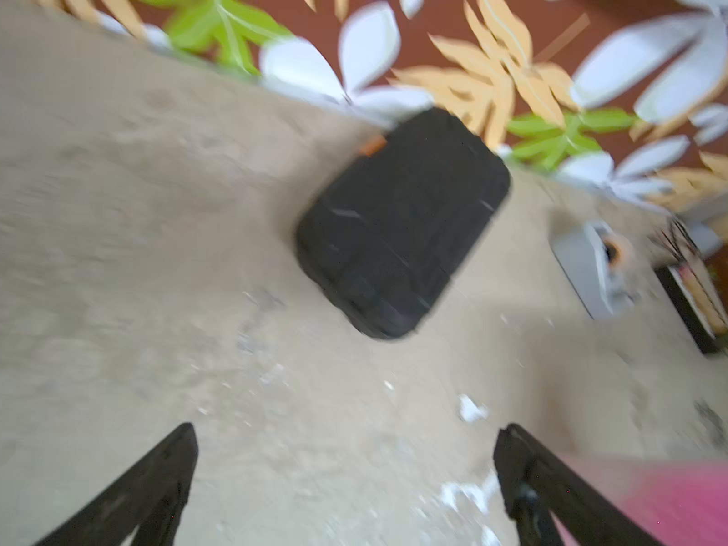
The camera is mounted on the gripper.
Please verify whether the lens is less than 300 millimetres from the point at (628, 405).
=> No
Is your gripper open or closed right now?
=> My gripper is open, with its two dark fingers spread apart.
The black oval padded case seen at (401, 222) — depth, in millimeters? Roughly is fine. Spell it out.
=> Two hundred seventy-three millimetres
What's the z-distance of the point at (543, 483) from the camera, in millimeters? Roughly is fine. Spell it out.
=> Seventy-eight millimetres
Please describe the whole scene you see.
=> A black case with rounded corners and a small orange tab lies on a worn, beige-grey surface with pale patches. Behind it is a reddish-brown backdrop with white, green and pale orange leaf shapes. Off to the right are a small grey object and some other blurry items, and something pink shows in the bottom right corner.
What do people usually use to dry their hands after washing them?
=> A towel.
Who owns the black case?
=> I can't tell from the photo.
